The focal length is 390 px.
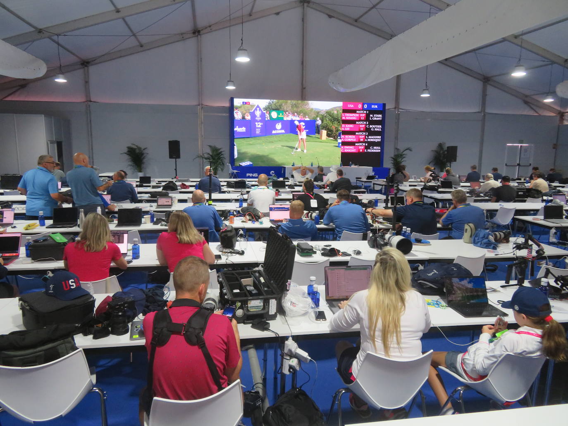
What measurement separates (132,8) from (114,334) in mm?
10526

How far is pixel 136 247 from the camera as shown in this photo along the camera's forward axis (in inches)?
166

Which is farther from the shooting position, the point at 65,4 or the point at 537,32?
the point at 537,32

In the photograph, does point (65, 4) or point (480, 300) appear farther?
point (65, 4)

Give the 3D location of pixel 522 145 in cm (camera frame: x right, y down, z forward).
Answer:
(1098, -312, 1794)

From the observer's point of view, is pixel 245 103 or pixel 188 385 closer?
pixel 188 385

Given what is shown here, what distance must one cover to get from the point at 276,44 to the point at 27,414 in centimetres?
1525

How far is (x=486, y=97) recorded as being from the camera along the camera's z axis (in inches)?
676

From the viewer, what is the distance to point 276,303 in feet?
8.88

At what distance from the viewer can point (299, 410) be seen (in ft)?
7.05

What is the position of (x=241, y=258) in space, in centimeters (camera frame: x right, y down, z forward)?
(-46, 49, 421)

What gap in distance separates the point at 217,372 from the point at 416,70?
1695 cm

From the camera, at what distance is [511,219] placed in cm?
847

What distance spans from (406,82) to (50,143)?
45.4ft

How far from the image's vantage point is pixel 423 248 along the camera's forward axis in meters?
4.72

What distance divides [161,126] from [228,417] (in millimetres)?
14646

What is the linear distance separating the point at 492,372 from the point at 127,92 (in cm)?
1537

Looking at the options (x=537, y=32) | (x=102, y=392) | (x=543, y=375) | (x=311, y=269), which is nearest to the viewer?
(x=102, y=392)

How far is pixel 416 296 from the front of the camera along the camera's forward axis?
241cm

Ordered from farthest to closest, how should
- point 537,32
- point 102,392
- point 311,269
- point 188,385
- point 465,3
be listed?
1. point 537,32
2. point 465,3
3. point 311,269
4. point 102,392
5. point 188,385

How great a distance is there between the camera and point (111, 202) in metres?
7.44

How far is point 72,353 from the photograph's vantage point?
202 cm

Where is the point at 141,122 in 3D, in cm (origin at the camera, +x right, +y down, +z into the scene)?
(-548, -349, 1497)
